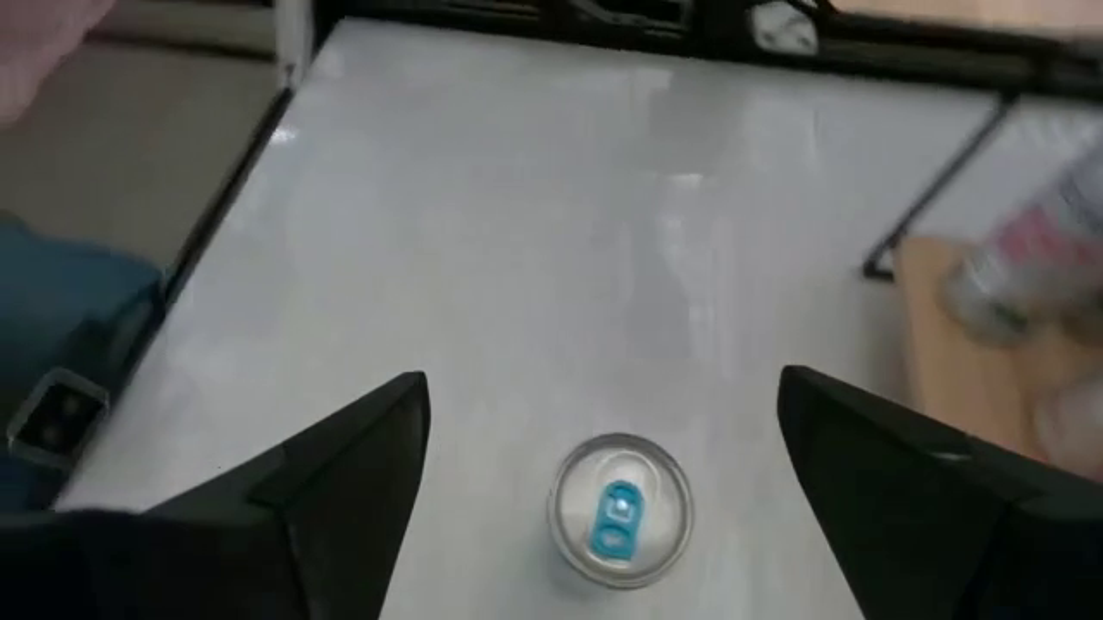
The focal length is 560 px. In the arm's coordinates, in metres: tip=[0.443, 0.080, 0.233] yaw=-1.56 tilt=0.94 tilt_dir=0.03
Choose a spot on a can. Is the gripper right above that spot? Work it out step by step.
Can: pixel (617, 498)
Spot straight below the gripper: (588, 525)
Gap right in the image ≈ 0.011 m
Gap up in the image ≈ 0.009 m
Image right, in the arm's axes = (cos(yaw), sin(yaw)) = (cos(-1.56), sin(-1.56)) = (0.011, -1.000)
Image up, in the arm's axes = (-sin(yaw), cos(yaw)) = (1.000, 0.011)
Move = gap right × image right + gap up × image up = 0.011 × (0.011, -1.000) + 0.009 × (1.000, 0.011) = (0.009, -0.011) m
Goal = tip + move = (0.443, 0.080) + (0.009, -0.011) = (0.452, 0.069) m
Distance to move = √(0.009² + (-0.011)²) = 0.014 m
Lined up (within 0.02 m)? 0.014 < 0.02, so yes
